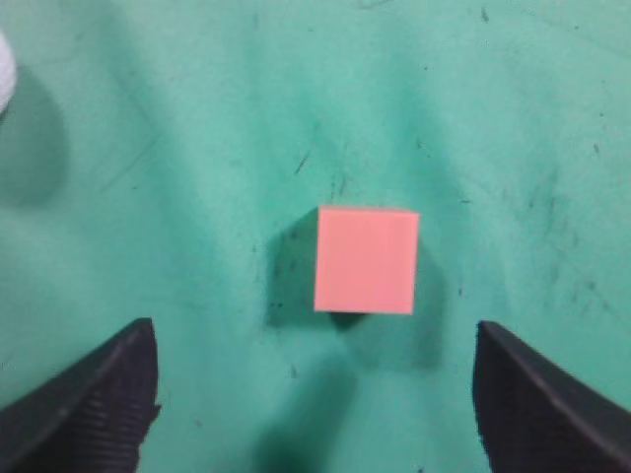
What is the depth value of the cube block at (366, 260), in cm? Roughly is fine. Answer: 15 cm.
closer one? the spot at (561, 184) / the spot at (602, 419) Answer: The spot at (602, 419).
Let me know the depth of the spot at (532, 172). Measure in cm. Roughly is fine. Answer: 18 cm.
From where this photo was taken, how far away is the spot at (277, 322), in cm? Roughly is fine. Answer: 18 cm.
